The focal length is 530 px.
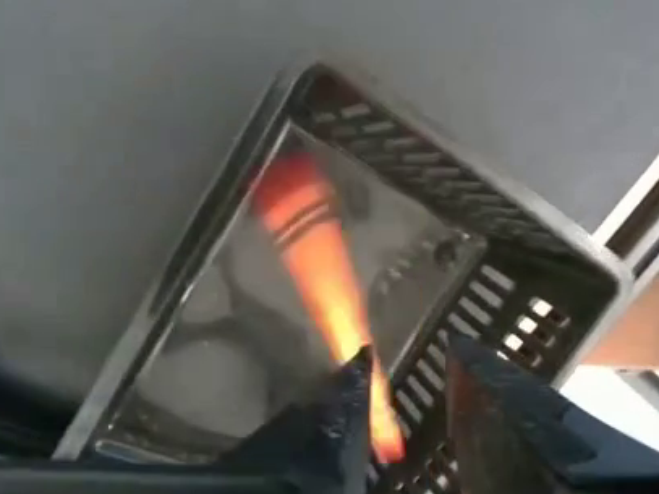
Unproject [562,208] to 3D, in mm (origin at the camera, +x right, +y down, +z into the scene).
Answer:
(88, -15, 194)

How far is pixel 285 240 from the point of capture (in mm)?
168

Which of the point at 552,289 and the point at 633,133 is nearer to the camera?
the point at 552,289

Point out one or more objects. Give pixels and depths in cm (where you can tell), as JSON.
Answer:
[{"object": "black mesh basket", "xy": [471, 190]}, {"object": "blurred orange-red crayon", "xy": [318, 279], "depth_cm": 17.2}]

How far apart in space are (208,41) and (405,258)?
0.297 feet

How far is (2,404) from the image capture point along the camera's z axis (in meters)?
0.167

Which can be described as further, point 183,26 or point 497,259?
point 497,259

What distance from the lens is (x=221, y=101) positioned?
153mm

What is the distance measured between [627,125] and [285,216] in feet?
0.422

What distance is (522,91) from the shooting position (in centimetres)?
17.3

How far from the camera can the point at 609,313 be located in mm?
137

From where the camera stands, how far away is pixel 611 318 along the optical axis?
138mm

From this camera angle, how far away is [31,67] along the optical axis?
0.456 ft

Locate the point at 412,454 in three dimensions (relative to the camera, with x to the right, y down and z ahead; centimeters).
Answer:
(2.7, 6.8, 16.8)

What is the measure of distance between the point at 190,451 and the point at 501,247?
0.127 meters

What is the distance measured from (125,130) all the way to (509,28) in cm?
12.0

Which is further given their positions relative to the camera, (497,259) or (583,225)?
(583,225)

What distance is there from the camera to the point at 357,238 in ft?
0.567
